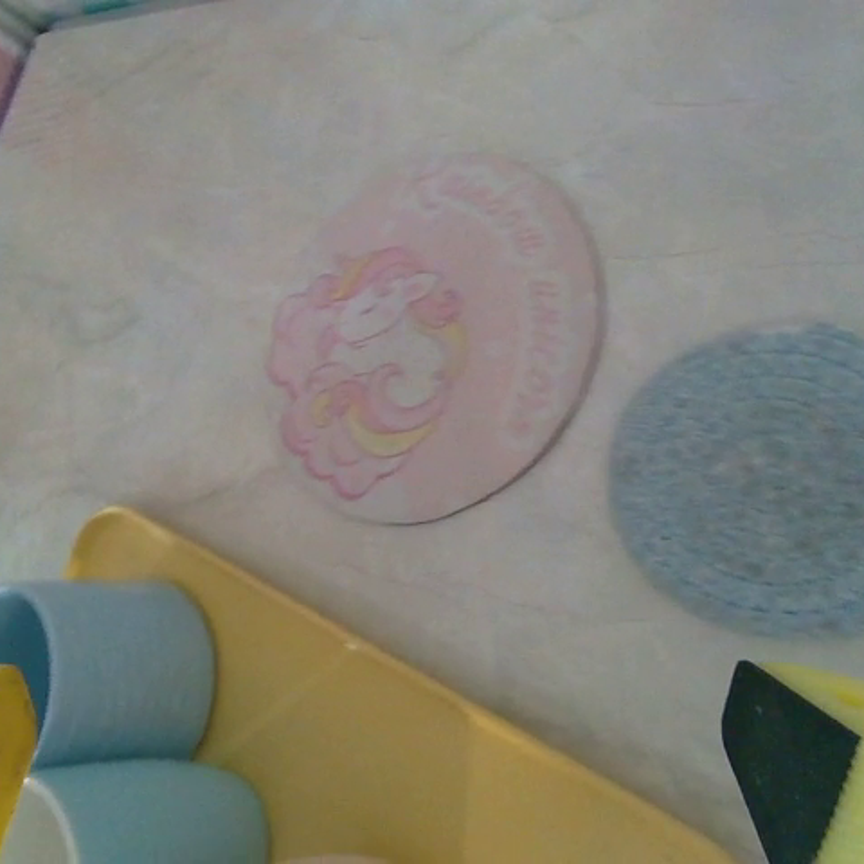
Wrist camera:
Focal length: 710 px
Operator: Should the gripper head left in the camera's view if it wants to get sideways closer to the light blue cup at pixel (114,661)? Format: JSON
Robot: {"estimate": "yes"}
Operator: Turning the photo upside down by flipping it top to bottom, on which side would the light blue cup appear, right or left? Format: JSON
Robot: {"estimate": "left"}
